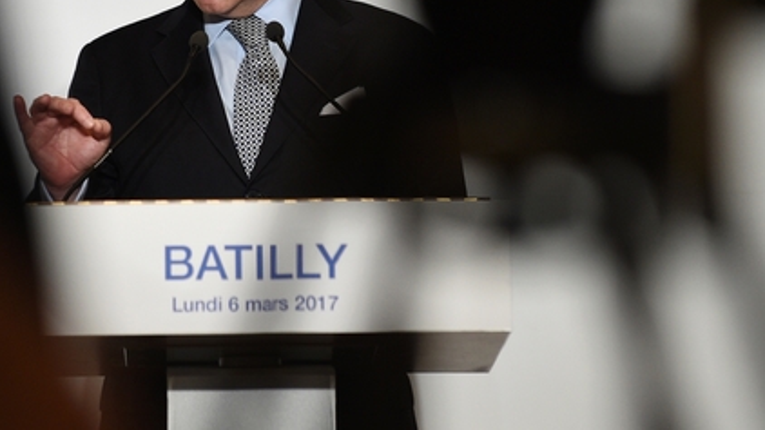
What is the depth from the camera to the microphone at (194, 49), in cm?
573.0
